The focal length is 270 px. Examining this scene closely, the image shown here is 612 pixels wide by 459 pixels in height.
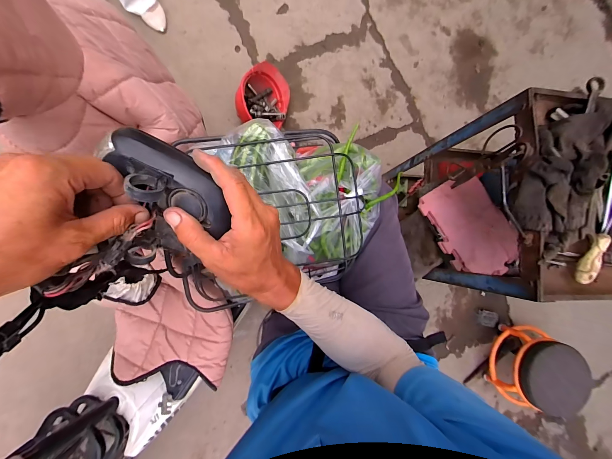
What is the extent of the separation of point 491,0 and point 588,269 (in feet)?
5.04

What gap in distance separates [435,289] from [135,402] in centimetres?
115.6

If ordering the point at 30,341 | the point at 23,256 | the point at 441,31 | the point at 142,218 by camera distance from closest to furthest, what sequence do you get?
1. the point at 23,256
2. the point at 142,218
3. the point at 30,341
4. the point at 441,31

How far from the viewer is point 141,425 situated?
706 mm

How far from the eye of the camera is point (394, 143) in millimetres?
1259

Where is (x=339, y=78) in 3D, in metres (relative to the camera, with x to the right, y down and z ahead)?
(0.157, -0.702, 1.238)

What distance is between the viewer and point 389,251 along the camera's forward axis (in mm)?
541

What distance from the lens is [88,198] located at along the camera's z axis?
0.754 ft

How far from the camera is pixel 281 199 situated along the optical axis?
43.0 cm

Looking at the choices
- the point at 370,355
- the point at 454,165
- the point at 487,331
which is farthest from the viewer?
the point at 487,331

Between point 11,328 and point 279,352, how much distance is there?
411 millimetres

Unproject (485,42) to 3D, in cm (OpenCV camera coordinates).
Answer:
(88.2, -92.3, 131.1)

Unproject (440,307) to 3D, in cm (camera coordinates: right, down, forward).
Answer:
(60.8, 35.1, 120.1)

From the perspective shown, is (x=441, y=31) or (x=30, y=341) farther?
(x=441, y=31)

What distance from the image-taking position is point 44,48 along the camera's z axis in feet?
0.97

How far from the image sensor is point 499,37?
4.267 feet

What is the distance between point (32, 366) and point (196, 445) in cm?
63.0

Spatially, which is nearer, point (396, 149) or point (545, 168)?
point (545, 168)

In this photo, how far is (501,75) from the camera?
1.30 meters

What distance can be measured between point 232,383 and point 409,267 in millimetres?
875

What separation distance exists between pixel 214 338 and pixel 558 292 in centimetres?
80.5

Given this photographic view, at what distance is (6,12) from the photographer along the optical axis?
0.785ft

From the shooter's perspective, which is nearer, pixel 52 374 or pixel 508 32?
pixel 52 374
